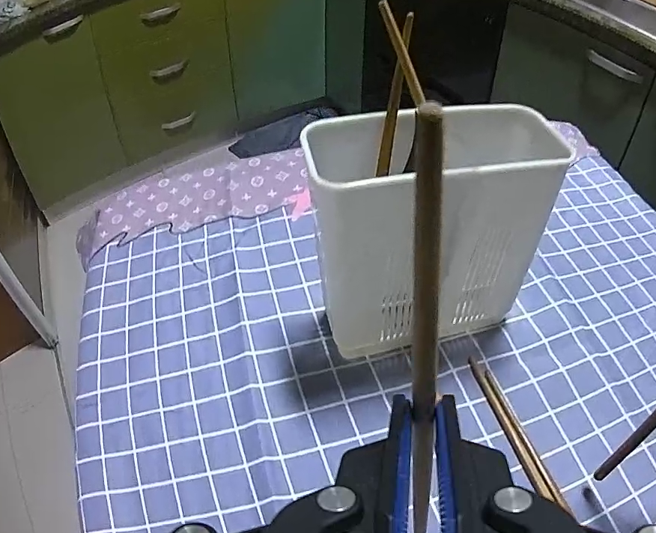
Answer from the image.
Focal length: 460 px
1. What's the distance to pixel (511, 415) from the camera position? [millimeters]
roughly 281 millimeters
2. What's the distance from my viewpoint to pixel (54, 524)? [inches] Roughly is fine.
roughly 34 inches
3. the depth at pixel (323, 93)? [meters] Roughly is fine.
roughly 1.92 meters
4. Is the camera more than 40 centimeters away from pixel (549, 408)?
no
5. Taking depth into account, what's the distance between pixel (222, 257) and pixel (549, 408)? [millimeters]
roughly 294 millimeters
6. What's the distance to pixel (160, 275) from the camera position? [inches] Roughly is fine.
roughly 16 inches
